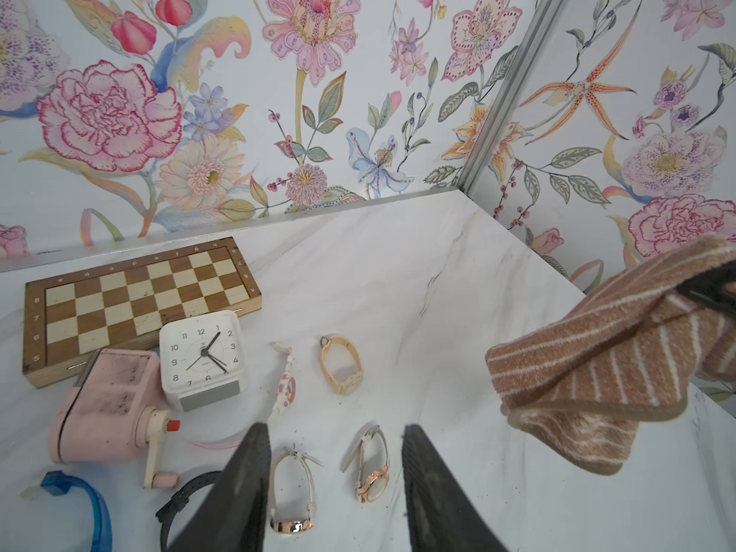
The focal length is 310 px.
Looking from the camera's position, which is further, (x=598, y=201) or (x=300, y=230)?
(x=598, y=201)

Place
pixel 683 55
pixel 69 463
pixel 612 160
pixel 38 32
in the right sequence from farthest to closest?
pixel 612 160, pixel 683 55, pixel 38 32, pixel 69 463

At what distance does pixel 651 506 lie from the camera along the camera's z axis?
0.383m

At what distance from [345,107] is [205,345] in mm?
438

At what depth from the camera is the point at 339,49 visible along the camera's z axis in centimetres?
47.7

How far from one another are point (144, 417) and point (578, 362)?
1.163 feet

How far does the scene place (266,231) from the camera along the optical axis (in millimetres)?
531

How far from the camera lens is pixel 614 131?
0.598 m

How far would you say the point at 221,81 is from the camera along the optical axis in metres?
0.420

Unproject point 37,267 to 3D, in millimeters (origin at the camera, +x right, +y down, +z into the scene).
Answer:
(-443, -11, 384)

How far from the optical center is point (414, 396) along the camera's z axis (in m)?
0.395

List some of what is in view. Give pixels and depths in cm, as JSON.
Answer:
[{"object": "clock", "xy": [201, 358], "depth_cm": 32.3}, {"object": "crank sharpener", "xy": [105, 410], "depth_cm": 25.4}]

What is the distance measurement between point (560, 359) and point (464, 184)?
27.91 inches

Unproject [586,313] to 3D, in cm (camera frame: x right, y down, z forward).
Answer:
(14.4, 2.3, 21.7)

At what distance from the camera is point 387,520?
0.994ft

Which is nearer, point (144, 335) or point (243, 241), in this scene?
point (144, 335)

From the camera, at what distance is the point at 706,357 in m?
0.193

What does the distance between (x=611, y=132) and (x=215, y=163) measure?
71.2 centimetres
